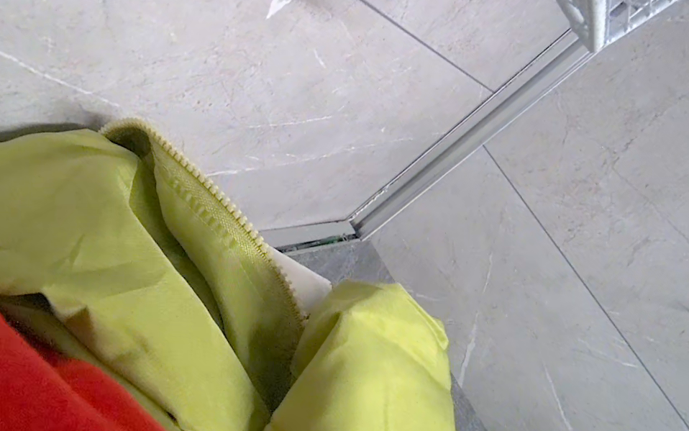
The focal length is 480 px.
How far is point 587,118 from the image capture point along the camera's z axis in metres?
0.633

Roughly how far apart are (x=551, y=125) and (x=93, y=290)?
0.606m

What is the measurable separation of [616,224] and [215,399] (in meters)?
0.578

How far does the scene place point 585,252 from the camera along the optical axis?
2.095ft

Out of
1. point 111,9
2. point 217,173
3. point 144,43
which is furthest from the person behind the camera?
point 217,173

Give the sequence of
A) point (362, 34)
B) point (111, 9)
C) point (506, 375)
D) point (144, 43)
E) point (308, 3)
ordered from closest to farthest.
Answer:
1. point (111, 9)
2. point (144, 43)
3. point (308, 3)
4. point (362, 34)
5. point (506, 375)

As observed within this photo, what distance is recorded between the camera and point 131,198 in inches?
8.21

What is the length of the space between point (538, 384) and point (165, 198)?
596 mm

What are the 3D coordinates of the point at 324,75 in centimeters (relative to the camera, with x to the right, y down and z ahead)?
(-1.8, -9.0, 35.2)

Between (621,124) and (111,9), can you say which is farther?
(621,124)

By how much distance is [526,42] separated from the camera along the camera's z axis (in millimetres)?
561

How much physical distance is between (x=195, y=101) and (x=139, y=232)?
121mm

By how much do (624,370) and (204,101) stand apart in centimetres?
58.1

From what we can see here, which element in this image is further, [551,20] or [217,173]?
[551,20]

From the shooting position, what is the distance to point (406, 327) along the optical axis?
0.215 metres

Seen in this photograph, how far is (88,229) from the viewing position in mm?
169

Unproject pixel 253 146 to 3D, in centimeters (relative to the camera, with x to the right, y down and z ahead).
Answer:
(-7.2, -4.8, 36.7)

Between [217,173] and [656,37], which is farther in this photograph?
[656,37]

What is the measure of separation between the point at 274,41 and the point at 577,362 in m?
0.552

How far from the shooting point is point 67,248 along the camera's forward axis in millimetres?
160

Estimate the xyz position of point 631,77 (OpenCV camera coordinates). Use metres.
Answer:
(0.306, -0.138, 0.614)

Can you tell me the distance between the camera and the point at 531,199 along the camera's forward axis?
66.2cm

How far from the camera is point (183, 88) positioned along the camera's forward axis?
264 mm
